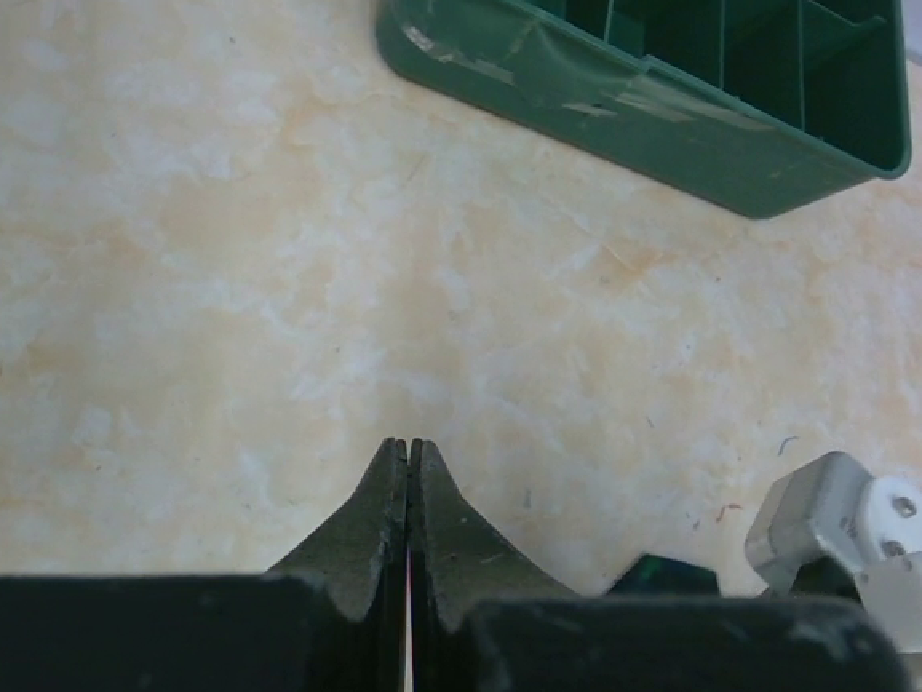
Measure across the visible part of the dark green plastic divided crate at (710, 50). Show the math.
Actual span ≈ 25.4 cm
Edges: (467, 101), (906, 101)
Apparent span = 906 - 467 = 439 px
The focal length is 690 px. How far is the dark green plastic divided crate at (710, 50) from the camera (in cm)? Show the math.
Distance = focal length × actual span / apparent span = 690 × 25.4 / 439 = 39.9 cm
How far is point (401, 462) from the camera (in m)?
0.13
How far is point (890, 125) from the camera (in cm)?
38.9
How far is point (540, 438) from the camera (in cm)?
35.2
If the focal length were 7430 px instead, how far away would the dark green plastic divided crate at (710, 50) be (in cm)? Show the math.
Distance = focal length × actual span / apparent span = 7430 × 25.4 / 439 = 429.9 cm
